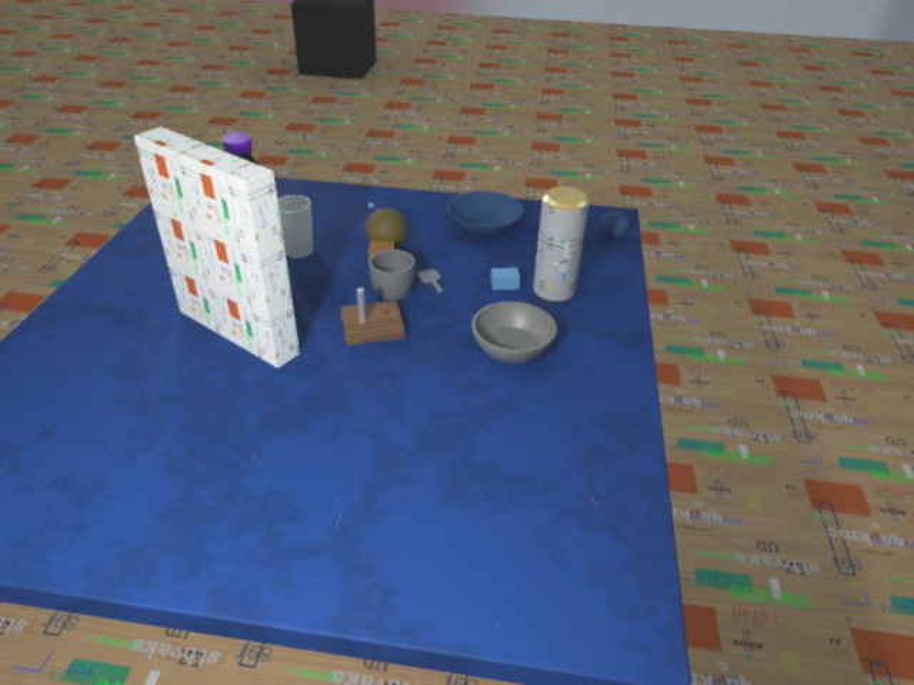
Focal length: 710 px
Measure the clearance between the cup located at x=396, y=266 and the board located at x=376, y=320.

2 cm

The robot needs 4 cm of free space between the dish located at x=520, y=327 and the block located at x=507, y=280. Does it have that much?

Yes

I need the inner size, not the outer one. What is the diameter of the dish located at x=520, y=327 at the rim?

9 cm

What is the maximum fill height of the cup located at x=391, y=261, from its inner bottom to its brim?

4 cm

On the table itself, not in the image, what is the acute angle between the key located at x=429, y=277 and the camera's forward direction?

24°

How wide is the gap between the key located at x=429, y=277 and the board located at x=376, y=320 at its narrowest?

6 cm

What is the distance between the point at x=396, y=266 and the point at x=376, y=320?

11 cm

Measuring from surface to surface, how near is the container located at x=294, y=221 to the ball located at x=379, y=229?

7 cm

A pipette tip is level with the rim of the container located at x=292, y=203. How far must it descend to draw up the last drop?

6 cm

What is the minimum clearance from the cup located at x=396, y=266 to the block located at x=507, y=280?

10 cm

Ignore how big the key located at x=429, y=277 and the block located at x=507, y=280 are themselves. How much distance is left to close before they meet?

6 cm

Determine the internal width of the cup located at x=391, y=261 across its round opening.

5 cm

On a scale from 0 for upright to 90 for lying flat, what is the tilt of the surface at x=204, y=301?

0°

